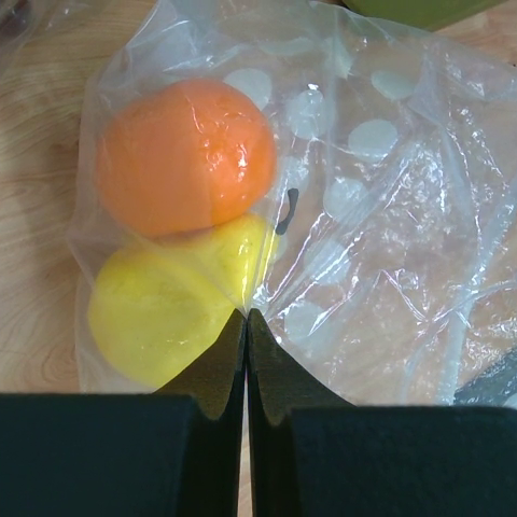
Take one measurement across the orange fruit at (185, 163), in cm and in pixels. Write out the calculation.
True size ≈ 5.5 cm
Opposite edges: (165, 88), (203, 228)
Size in the image = √((203 − 165)² + (228 − 88)²) = 145 px
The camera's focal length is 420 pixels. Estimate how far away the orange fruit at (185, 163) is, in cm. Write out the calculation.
Depth = focal length × true size ÷ size in the image = 420 × 5.5 ÷ 145 = 15.9 cm
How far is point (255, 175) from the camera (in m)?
0.171
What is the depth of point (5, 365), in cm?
20.6
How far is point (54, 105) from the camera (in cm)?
20.8
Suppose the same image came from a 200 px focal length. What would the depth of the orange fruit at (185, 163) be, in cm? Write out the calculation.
Depth = focal length × true size ÷ size in the image = 200 × 5.5 ÷ 145 = 7.6 cm
